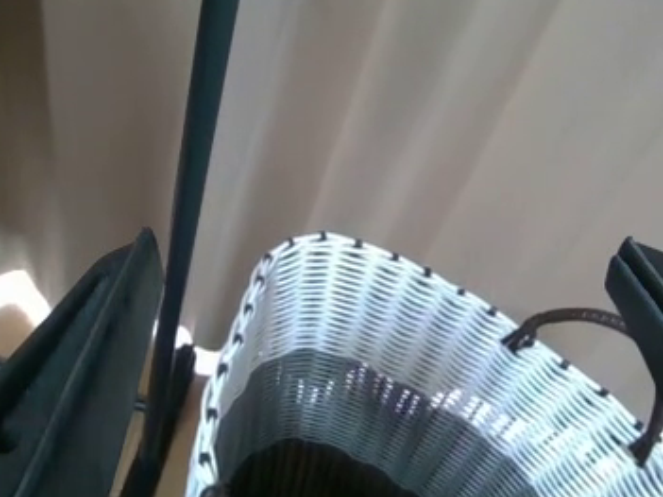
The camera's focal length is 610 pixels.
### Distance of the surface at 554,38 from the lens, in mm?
roughly 580mm

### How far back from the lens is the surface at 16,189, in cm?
roughly 81.8cm

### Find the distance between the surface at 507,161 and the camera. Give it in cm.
roughly 68.0cm

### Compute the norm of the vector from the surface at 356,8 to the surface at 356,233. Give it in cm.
roughly 28.5cm

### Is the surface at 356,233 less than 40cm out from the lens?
no

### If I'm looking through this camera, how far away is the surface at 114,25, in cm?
roughly 60.3cm

